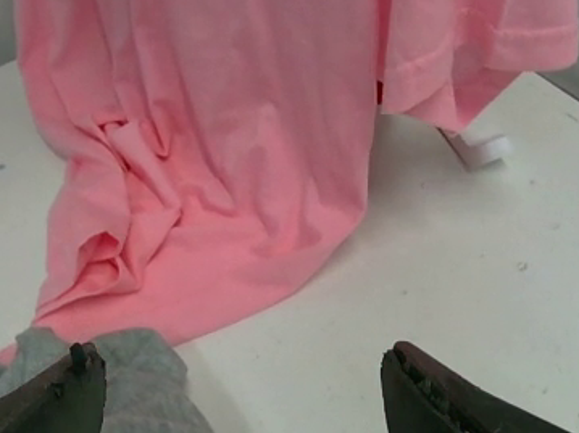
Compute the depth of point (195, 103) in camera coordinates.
46.7 cm
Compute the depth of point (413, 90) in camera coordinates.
34.1 cm
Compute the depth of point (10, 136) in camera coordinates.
55.5 cm
